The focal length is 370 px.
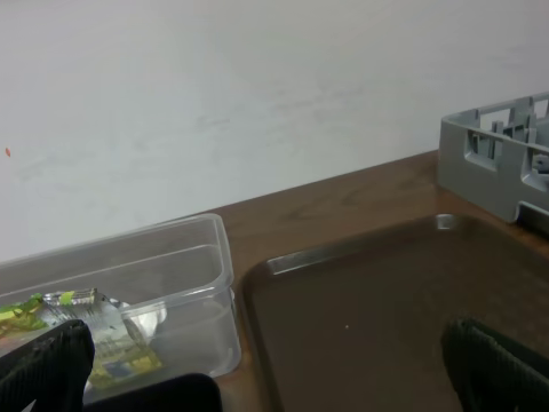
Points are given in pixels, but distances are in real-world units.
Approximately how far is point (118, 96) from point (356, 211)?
0.380 meters

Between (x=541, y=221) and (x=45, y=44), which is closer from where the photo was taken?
(x=541, y=221)

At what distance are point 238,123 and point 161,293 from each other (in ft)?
0.994

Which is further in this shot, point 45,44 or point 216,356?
point 45,44

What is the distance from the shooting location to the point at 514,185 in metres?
0.432

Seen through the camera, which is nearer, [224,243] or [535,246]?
[224,243]

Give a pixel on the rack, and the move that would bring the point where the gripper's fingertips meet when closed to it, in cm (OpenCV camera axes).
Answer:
(540, 160), offset (29.9, -8.4, 31.9)

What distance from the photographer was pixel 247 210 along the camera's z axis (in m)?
0.605

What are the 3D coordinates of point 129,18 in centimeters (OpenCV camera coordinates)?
(-19.6, -25.2, 49.5)

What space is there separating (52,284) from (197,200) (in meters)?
0.279

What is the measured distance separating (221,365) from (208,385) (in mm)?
51

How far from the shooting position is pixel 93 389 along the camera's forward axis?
0.287m

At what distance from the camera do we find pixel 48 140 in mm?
522

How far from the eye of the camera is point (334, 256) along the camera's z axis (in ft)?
1.452

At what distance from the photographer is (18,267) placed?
0.363m

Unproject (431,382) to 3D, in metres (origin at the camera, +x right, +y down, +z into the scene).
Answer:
(0.118, 0.133, 0.279)

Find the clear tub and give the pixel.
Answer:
[188,275]

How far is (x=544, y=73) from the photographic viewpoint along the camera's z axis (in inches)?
28.22

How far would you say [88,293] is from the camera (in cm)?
24.6
